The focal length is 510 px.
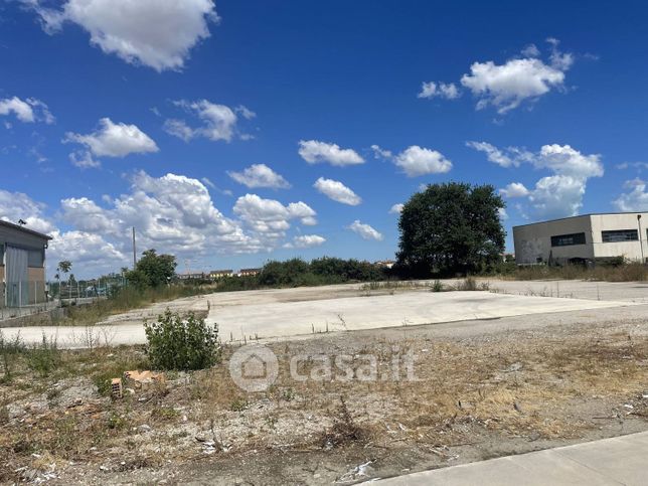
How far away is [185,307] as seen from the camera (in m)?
31.4

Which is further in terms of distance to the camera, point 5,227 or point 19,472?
point 5,227

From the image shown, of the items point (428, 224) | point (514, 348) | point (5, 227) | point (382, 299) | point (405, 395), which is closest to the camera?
point (405, 395)

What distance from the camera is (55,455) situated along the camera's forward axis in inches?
197

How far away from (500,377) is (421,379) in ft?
3.93

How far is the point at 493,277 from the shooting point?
188ft

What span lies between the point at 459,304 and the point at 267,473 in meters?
18.6

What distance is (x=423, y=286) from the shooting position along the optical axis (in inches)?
1666

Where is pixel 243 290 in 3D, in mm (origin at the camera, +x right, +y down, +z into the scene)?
(-9990, 5833, 63062)

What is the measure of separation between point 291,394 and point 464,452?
2.96 meters

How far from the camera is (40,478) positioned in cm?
449

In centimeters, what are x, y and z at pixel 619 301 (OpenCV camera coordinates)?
(1197, 236, 2072)

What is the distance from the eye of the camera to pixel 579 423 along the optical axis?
5.58 m

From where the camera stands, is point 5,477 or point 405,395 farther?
point 405,395

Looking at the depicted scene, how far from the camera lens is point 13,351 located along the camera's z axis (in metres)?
11.9

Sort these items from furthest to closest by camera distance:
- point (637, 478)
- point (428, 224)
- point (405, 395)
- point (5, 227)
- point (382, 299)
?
1. point (428, 224)
2. point (5, 227)
3. point (382, 299)
4. point (405, 395)
5. point (637, 478)

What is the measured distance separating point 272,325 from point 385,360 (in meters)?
8.15

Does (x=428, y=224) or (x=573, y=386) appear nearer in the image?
(x=573, y=386)

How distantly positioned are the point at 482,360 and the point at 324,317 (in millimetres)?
10246

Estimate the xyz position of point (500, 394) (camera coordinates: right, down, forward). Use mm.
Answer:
(2300, 1979, 6660)

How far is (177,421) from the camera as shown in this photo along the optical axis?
20.0 feet

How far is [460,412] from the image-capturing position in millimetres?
6016

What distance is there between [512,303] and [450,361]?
515 inches
